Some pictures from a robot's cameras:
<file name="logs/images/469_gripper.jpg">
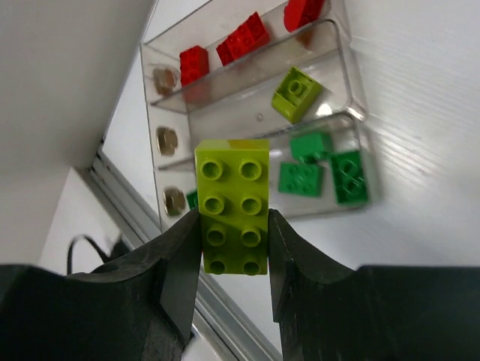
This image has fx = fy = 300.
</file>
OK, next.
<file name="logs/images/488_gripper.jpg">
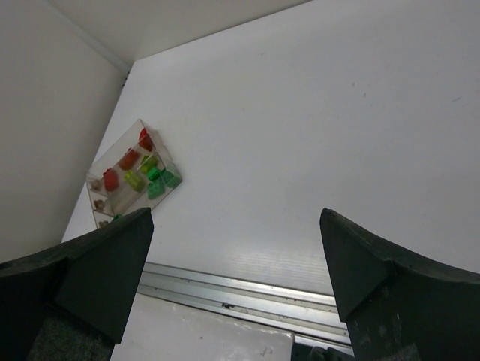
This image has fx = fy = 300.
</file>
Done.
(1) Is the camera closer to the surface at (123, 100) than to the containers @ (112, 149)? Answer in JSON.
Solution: {"estimate": false}
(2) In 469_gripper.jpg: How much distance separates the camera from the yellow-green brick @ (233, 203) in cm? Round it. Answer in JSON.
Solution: {"estimate_cm": 13}
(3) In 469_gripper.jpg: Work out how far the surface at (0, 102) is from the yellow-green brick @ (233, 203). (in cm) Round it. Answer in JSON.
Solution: {"estimate_cm": 48}
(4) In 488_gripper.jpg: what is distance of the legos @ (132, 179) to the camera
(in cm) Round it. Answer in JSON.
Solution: {"estimate_cm": 80}
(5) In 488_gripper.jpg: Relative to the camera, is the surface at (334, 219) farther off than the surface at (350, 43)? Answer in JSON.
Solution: {"estimate": false}
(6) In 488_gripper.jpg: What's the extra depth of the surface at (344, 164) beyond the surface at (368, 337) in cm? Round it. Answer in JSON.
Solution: {"estimate_cm": 44}
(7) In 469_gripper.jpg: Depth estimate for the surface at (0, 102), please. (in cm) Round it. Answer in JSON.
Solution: {"estimate_cm": 43}
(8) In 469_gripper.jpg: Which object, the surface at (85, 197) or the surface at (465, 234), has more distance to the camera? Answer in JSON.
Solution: {"estimate": "surface at (85, 197)"}
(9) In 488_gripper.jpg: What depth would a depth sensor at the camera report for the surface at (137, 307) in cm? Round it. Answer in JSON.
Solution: {"estimate_cm": 62}
